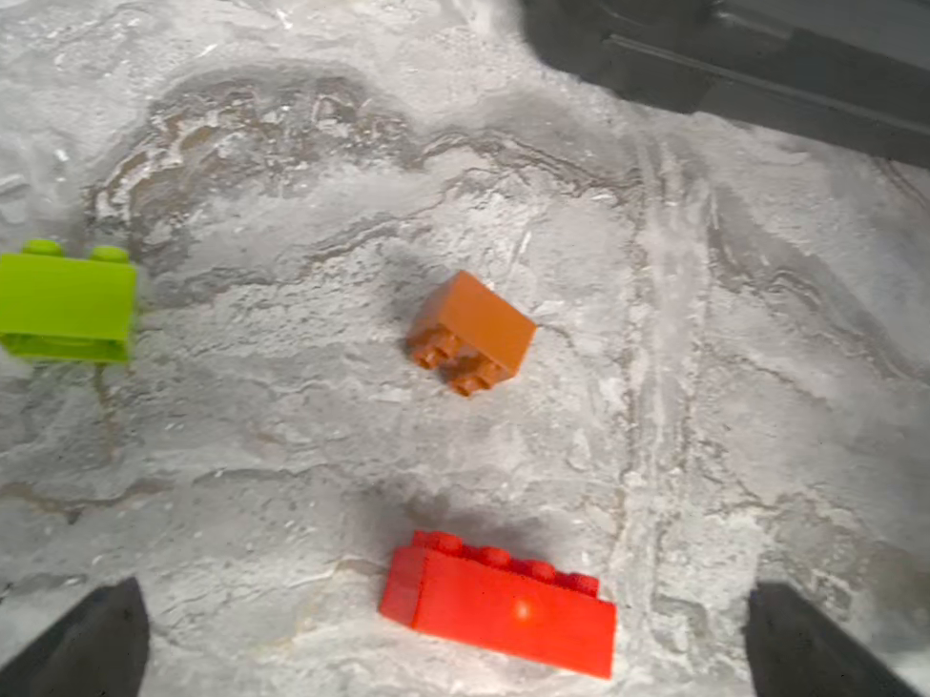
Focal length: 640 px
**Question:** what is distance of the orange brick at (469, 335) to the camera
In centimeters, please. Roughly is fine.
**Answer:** around 20 cm

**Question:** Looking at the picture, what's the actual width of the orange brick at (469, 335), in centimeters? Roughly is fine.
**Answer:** around 4 cm

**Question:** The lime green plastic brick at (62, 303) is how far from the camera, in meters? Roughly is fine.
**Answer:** around 0.16 m

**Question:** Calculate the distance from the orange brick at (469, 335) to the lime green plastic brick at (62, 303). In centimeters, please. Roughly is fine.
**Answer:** around 11 cm

